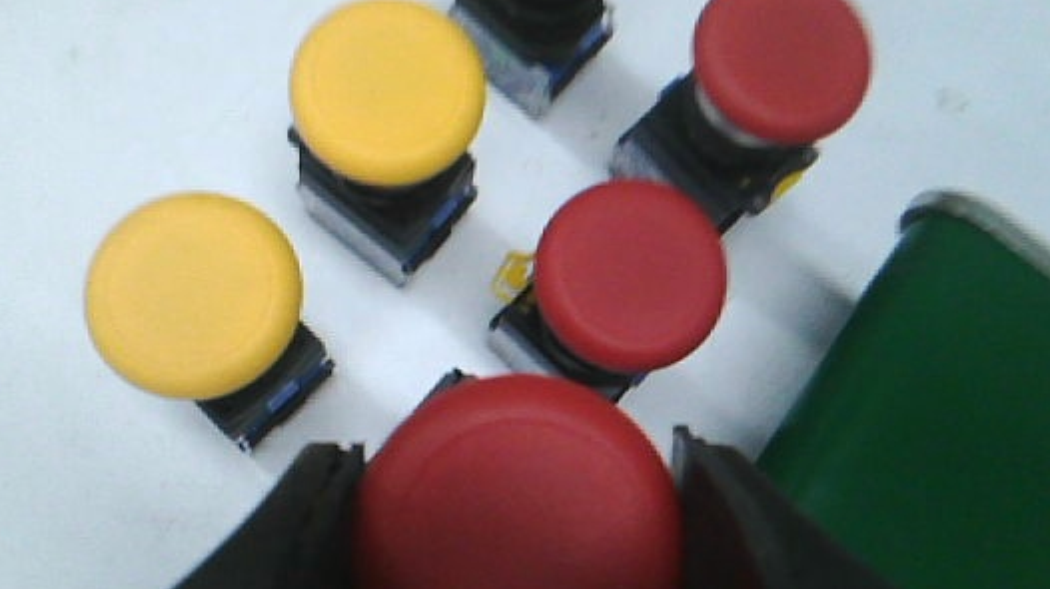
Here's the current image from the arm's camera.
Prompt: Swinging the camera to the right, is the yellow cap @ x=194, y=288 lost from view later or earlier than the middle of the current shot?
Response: earlier

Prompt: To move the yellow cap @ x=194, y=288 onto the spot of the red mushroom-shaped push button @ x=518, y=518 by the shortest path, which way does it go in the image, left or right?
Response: right

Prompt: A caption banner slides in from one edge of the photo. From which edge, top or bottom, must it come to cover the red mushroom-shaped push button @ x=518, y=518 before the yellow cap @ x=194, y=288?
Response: bottom

